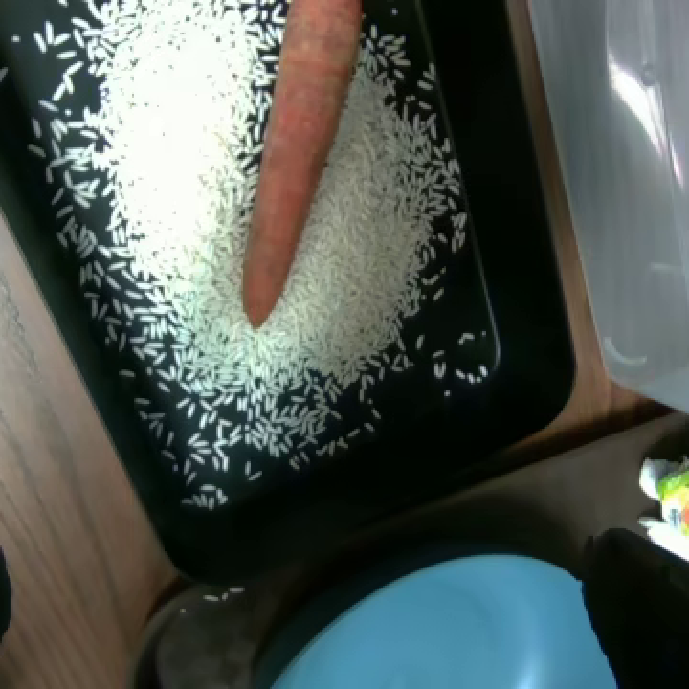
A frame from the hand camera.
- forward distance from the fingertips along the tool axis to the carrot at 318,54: 7 in
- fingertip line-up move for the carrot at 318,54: right by 0 in, up by 3 in
